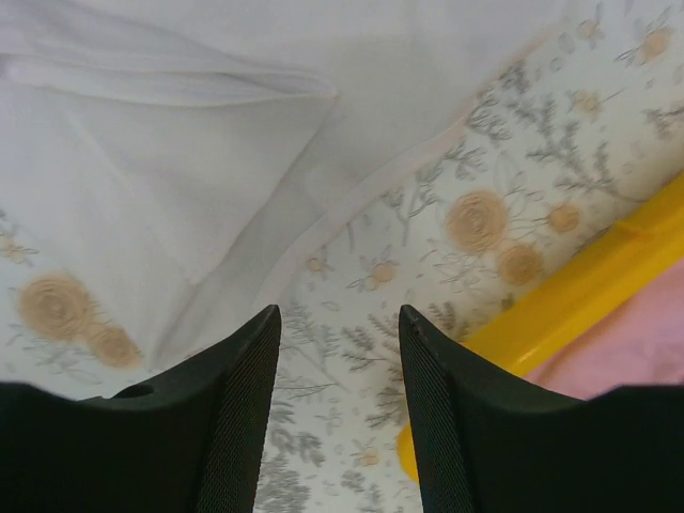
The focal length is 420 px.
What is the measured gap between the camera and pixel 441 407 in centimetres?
8.5

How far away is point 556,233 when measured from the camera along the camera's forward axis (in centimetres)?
26.4

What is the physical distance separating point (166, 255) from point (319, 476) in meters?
0.193

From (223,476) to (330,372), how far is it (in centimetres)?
20.6

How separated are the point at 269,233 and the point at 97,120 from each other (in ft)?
0.366

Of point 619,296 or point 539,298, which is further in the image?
point 539,298

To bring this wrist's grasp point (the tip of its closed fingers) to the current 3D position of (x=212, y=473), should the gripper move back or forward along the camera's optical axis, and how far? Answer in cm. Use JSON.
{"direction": "back", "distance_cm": 7.6}

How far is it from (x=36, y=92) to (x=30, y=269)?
10.2cm

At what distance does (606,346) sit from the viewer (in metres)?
0.245

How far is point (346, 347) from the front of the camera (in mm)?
278

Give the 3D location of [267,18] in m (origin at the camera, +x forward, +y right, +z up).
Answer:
(0.219, -0.039, 0.127)

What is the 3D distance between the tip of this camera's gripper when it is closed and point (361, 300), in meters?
0.121

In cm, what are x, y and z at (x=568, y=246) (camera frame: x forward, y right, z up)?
(26.7, 14.4, 1.0)

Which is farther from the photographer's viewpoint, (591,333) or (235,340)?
(591,333)

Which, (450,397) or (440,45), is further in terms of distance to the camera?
(440,45)

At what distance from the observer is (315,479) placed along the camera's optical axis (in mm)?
309

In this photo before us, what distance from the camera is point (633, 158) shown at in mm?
253

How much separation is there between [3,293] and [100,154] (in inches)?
4.26

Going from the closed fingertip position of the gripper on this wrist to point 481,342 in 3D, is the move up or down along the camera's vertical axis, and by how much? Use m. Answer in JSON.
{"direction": "down", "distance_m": 0.032}

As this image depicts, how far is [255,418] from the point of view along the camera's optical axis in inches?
4.23

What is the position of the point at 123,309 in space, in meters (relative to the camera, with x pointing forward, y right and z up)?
(0.260, -0.137, -0.030)

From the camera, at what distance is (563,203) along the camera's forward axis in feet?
0.849

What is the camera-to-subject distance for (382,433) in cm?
30.0

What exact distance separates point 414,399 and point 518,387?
44 mm

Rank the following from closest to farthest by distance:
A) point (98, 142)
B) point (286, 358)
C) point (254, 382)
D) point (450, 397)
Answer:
point (450, 397), point (254, 382), point (98, 142), point (286, 358)

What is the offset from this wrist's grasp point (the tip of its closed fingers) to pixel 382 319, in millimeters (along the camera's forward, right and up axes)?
(124, 27, -18)

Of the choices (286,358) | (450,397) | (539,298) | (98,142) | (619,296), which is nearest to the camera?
(450,397)
